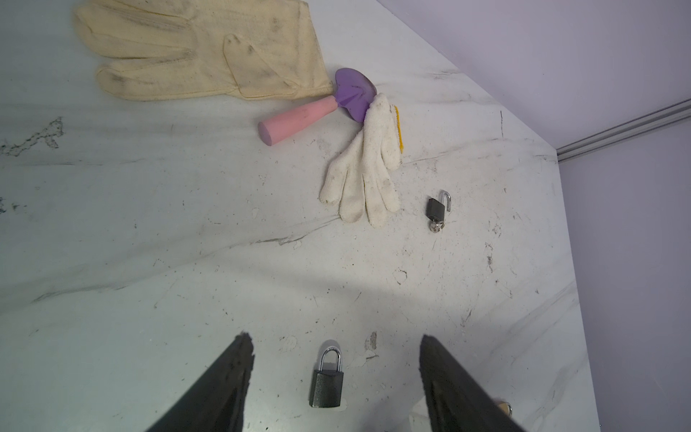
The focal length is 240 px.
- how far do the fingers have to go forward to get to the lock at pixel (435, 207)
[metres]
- About 0.279 metres.
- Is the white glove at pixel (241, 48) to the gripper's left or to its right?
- Easy: left.
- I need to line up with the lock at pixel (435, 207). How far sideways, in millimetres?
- For the lock at pixel (435, 207): 155 millimetres right.
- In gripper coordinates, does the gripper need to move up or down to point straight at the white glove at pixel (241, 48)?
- Move up.
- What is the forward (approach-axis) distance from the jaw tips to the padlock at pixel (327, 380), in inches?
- About 3.4 inches, forward only.
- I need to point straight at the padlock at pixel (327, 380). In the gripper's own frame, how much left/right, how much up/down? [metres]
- The gripper should go 0.010 metres left and 0.160 metres down.
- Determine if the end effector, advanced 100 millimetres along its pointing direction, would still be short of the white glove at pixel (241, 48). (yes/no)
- Yes
